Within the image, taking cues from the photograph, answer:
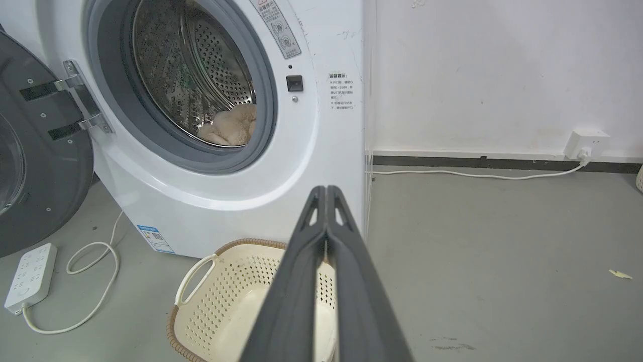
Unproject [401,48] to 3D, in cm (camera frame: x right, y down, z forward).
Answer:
(23.7, -43.8, 72.0)

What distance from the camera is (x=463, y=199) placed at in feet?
2.63

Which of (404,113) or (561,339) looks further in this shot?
(404,113)

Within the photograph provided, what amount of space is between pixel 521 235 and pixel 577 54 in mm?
509

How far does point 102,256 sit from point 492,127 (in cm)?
134.1

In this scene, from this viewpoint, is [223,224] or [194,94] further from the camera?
[194,94]

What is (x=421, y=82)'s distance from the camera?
76.1cm

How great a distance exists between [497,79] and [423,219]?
45.9 centimetres

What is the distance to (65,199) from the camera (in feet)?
1.61

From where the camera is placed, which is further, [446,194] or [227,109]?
[446,194]

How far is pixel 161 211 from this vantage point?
1.985 feet

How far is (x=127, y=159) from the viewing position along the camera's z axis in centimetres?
54.3

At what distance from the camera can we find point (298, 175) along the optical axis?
44.2 cm

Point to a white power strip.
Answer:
[30,274]

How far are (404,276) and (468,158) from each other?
49.7 cm

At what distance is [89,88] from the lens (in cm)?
45.0

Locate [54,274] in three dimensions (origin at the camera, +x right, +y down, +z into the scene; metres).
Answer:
(-0.861, 0.250, 0.763)

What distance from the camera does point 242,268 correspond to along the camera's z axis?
0.60 meters
